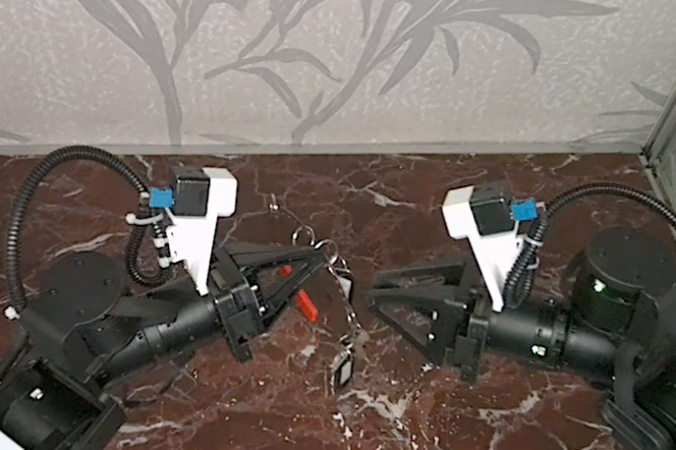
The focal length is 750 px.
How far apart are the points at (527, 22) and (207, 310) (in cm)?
77.8
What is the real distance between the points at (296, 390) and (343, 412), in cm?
6.6
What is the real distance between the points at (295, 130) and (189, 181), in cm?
73.1
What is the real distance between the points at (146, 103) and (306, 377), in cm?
52.5
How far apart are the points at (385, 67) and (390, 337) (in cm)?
42.8
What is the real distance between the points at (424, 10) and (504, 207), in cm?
62.7
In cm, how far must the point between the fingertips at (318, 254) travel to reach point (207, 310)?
10.7
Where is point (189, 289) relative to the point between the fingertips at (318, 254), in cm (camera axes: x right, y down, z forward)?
-10.2, 2.5, -4.2
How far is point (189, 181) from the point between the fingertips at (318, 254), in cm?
13.3
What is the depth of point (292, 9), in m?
1.09
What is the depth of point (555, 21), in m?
1.11
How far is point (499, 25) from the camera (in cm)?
111.4
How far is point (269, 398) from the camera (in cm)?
95.7
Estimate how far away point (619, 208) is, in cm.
117.5
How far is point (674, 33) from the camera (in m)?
1.12
